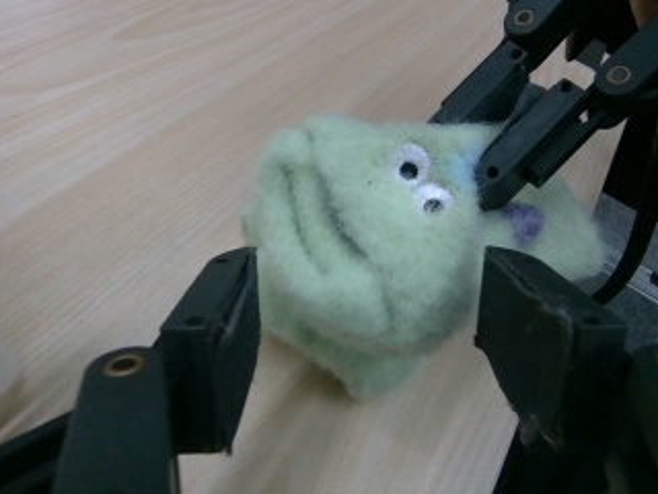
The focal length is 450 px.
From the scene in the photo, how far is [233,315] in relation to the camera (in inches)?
3.14

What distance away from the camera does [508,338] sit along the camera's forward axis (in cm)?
8.4

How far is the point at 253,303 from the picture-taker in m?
0.09

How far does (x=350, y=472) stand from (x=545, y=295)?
0.310 feet

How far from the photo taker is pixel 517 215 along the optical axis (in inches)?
4.92

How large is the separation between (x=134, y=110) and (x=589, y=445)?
0.21 m

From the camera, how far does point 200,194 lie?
7.36 inches

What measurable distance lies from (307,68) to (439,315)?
7.70 inches

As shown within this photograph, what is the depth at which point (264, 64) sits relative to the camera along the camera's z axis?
0.807ft

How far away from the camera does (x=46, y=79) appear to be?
205mm

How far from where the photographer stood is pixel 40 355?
139 mm

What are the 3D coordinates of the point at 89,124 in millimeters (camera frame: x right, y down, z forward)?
(-104, -53, 195)

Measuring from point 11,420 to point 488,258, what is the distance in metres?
0.14

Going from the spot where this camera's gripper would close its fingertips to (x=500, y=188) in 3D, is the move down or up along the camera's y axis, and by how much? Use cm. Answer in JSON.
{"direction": "up", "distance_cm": 2.3}

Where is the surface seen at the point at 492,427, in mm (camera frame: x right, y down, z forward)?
(58, 64, 157)

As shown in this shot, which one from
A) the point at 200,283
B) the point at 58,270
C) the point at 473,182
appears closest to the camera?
the point at 200,283

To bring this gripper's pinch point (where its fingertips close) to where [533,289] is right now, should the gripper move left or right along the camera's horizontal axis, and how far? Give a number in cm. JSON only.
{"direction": "right", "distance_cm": 2.4}

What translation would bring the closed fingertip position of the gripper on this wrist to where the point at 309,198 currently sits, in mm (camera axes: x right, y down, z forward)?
(-16, -20, 3)

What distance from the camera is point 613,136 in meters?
0.28

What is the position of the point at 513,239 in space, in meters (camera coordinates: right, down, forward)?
(0.051, -0.002, 0.123)

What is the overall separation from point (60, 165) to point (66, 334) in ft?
0.24

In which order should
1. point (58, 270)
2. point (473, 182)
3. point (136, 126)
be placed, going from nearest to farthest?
1. point (473, 182)
2. point (58, 270)
3. point (136, 126)

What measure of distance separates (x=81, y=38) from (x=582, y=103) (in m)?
0.23

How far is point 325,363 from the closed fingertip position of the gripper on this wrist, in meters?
0.04

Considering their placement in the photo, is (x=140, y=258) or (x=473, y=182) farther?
(x=140, y=258)

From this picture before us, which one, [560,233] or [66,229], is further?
[66,229]
